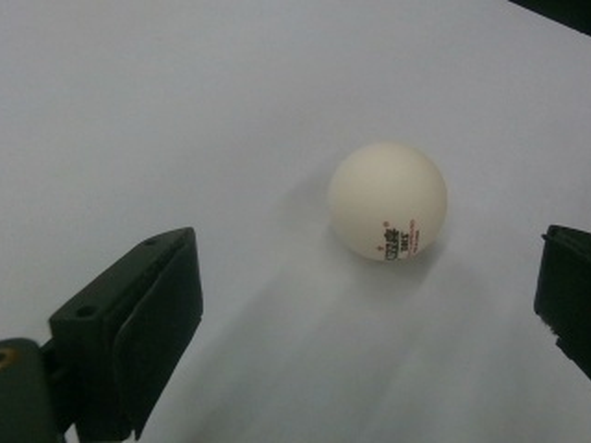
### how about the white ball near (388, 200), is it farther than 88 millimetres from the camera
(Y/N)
Y

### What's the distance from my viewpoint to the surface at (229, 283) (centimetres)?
13.6 centimetres

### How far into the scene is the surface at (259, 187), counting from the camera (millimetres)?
162 millimetres

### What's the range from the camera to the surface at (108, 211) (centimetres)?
15.1 centimetres

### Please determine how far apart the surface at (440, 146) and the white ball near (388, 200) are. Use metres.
0.085 metres

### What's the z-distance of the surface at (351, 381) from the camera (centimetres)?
11.9 centimetres

